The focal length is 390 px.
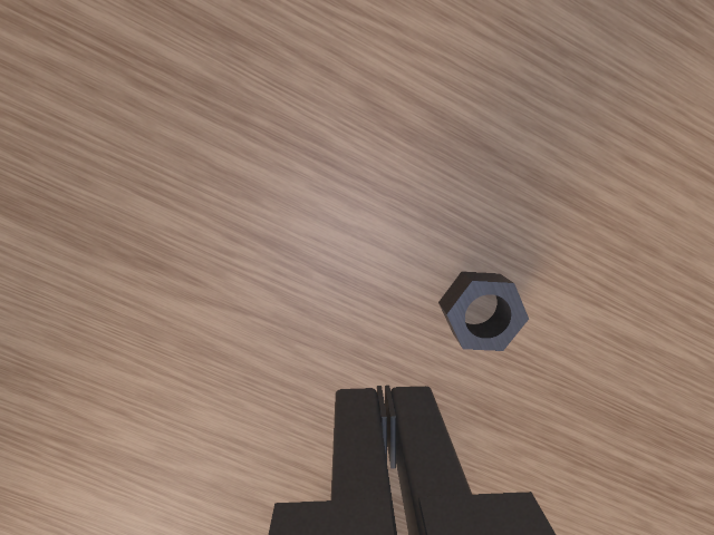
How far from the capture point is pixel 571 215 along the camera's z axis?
5.64 inches

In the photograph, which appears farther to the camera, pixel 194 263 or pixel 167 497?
pixel 167 497

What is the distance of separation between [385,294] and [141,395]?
106mm

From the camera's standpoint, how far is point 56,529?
17.1cm

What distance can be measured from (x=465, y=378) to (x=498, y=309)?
3.2cm

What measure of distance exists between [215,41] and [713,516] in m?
0.286

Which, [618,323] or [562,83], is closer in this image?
[562,83]

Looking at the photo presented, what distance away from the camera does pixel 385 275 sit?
14.7cm

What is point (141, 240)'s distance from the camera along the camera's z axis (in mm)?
142

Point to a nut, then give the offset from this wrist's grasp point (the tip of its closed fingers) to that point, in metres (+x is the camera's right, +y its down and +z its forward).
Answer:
(491, 328), offset (0.042, -0.023, 0.021)

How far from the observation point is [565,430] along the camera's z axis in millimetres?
165

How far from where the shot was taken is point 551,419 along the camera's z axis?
164mm

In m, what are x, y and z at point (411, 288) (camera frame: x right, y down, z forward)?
(0.021, 0.008, 0.148)

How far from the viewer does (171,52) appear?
0.418 feet

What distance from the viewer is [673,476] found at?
0.564ft

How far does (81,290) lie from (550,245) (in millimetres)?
177

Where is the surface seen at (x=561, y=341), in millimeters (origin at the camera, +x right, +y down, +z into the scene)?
(82, 30, 155)
